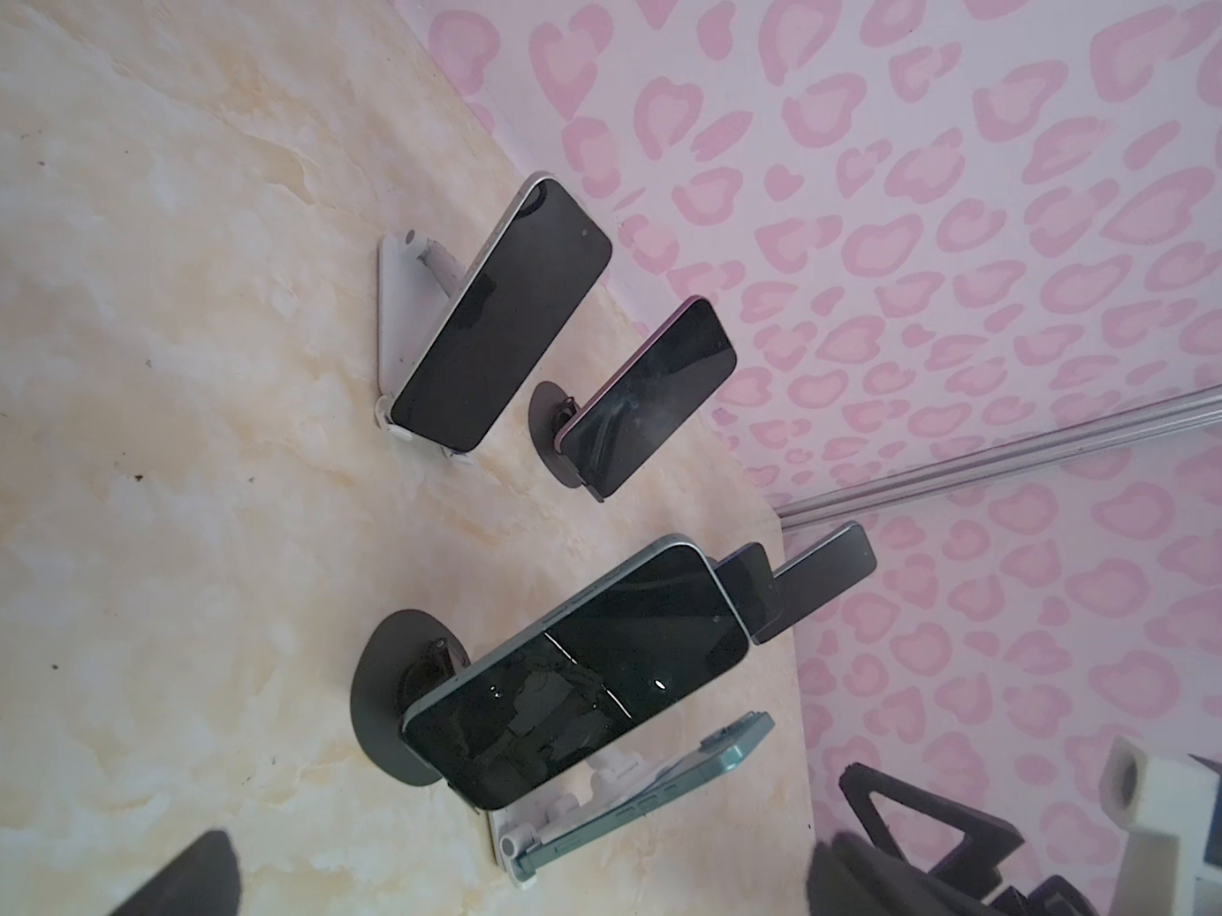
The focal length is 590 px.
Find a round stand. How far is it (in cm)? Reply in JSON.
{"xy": [413, 654], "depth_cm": 32.5}
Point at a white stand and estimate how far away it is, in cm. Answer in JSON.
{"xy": [419, 275], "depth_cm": 39.0}
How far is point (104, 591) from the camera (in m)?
0.222
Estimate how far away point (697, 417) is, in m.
0.772
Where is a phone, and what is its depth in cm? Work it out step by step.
Position in the image: (648, 632)
Endpoints: (438, 771), (721, 586)
Size in the image = √((721 - 438)² + (771 - 586)²) = 338 px
Physical size ≈ 14.6 cm
Depth = focal length · physical size / size in the image = 590 · 14.6 / 338 = 25.5 cm
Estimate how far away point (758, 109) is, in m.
0.523
